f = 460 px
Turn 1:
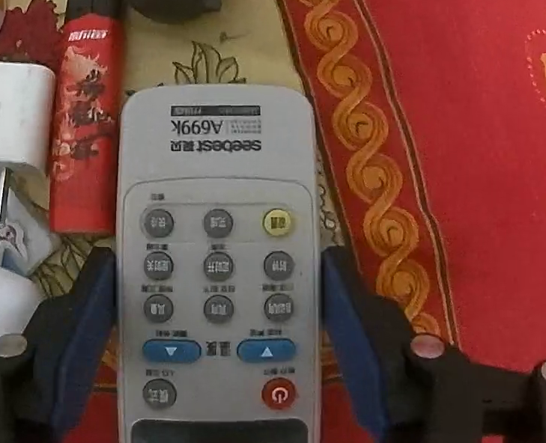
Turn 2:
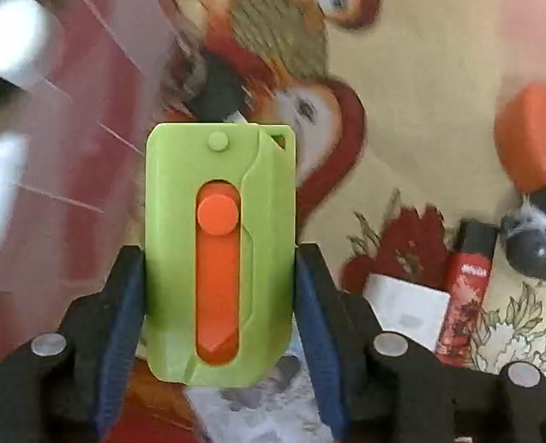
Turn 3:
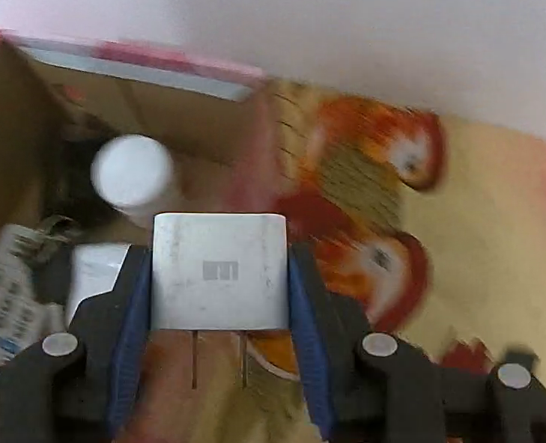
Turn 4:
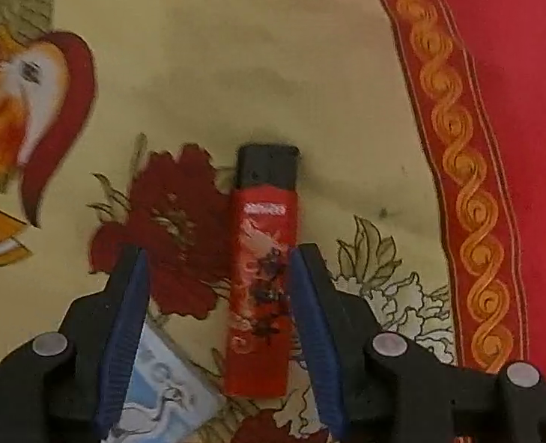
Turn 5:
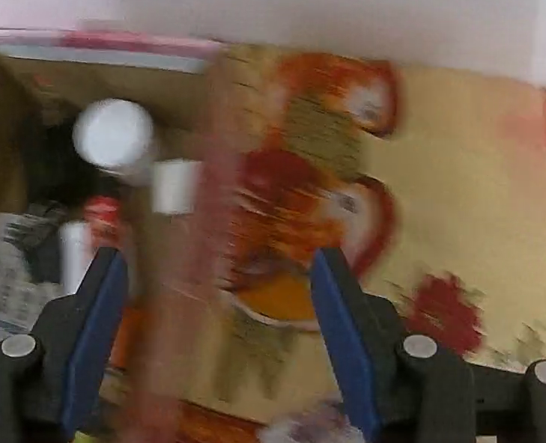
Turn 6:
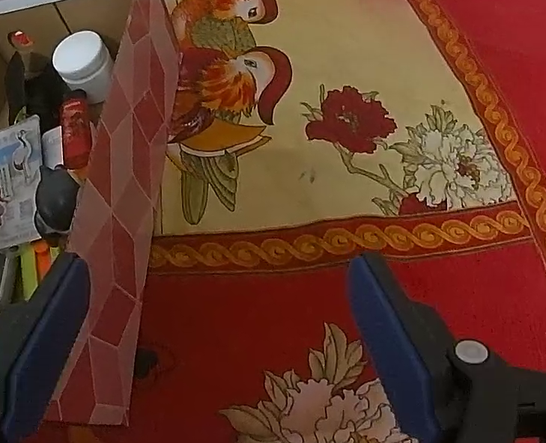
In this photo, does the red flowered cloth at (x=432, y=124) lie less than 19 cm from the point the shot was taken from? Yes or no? no
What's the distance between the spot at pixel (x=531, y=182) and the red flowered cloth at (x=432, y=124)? 7.7 cm
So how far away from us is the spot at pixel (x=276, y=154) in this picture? 28.5 cm
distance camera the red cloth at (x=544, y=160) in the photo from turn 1 14.0 cm
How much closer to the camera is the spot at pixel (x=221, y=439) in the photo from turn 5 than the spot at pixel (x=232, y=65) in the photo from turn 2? 5.3 cm
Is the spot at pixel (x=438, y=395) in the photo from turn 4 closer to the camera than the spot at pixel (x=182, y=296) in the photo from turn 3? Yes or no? yes
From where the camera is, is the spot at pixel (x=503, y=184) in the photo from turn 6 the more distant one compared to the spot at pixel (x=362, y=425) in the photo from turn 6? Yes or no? yes
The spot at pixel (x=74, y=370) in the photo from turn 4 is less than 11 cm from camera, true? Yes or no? yes
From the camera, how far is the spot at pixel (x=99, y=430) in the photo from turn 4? 7.0 cm
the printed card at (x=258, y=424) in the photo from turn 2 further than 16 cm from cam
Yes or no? yes
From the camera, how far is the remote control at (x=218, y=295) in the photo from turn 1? 10.8 cm
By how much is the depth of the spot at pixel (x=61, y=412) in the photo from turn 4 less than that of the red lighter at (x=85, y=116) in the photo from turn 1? 5.4 cm
